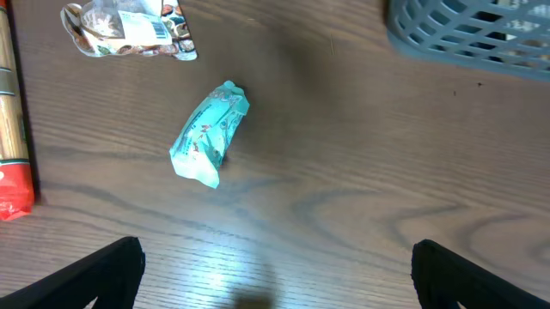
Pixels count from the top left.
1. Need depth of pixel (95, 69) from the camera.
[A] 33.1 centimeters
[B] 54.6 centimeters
A
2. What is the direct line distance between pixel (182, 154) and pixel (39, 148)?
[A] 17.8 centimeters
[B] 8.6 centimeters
A
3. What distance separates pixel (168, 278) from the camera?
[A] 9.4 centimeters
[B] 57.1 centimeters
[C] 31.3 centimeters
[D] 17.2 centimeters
C
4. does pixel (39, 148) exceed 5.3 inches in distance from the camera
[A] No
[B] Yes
B
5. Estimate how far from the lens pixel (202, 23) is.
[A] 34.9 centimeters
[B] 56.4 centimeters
A
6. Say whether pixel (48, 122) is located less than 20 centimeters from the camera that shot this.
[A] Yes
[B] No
B
